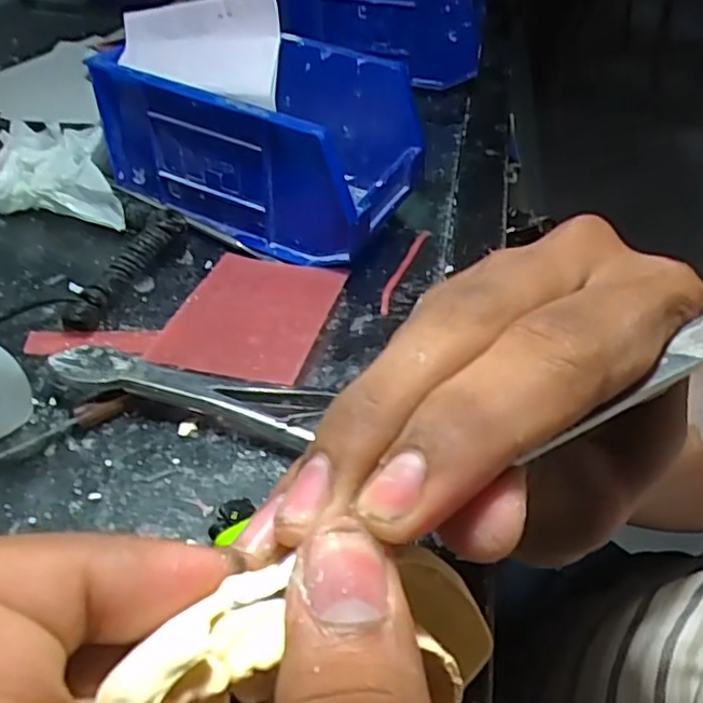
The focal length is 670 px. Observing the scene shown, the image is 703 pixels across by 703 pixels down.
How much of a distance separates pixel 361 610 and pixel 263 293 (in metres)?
0.265

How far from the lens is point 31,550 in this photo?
0.098 meters

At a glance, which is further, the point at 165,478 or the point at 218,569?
the point at 165,478

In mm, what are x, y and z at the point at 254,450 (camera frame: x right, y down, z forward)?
(-42, 43, 295)

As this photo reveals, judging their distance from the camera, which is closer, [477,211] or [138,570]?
[138,570]

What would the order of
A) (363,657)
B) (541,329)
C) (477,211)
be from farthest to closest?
(477,211) > (541,329) > (363,657)

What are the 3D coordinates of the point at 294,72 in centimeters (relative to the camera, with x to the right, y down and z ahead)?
(-3.5, -17.0, 40.9)

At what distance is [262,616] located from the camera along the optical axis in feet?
0.362

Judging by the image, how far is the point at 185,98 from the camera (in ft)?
1.135

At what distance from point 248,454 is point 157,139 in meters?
0.197

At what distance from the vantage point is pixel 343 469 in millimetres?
119

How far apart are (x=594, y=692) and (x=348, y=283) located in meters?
0.226

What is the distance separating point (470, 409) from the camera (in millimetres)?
117

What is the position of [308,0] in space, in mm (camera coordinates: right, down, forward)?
(-33, -273, 522)

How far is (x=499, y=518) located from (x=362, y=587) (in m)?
0.028

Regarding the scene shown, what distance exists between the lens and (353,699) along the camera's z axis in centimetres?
9.6

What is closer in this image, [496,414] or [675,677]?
[496,414]

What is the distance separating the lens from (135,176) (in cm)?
40.8

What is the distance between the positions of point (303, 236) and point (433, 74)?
25.0 cm

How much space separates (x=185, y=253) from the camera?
38.7 centimetres

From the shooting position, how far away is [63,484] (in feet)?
0.914

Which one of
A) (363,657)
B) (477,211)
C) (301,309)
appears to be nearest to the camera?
(363,657)

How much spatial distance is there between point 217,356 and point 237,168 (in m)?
0.114
